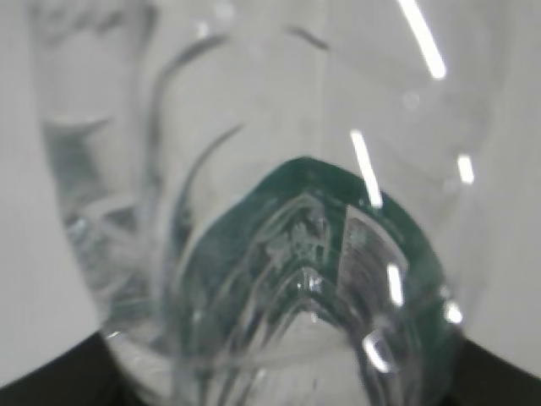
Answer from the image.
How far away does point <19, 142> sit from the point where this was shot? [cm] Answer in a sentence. The camera is separated from point <19, 142> by 35.0 centimetres.
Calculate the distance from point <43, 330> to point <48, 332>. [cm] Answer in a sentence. The actual distance between point <43, 330> and point <48, 332> is close to 0.5 centimetres.
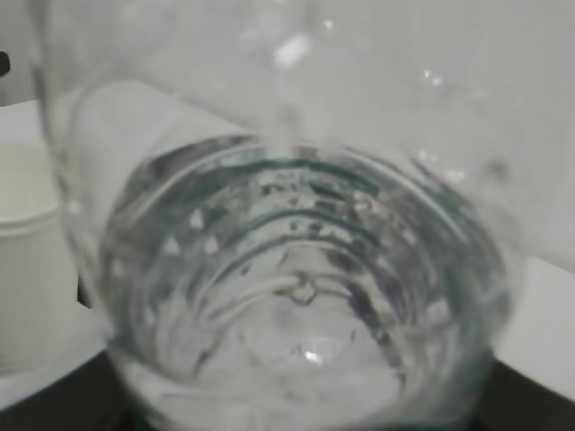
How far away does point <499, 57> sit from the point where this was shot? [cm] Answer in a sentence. The camera is separated from point <499, 57> by 44.4 centimetres.
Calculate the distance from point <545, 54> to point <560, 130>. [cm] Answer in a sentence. The actual distance between point <545, 54> and point <560, 130> is close to 7.7 centimetres.
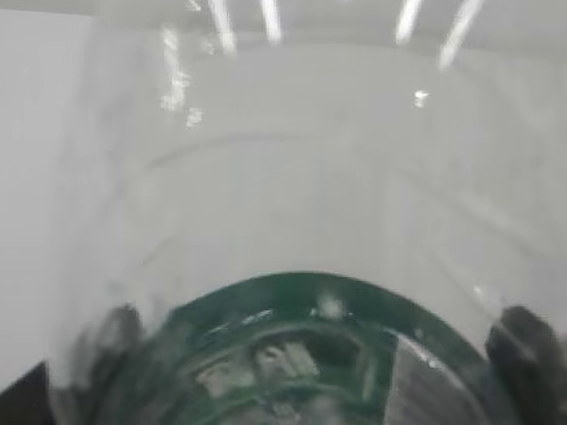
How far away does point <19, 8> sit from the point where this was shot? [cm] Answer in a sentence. The camera is separated from point <19, 8> by 40.9 centimetres.
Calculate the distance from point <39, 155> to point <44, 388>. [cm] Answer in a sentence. The actual distance between point <39, 155> and point <44, 388> is close to 20.7 centimetres.
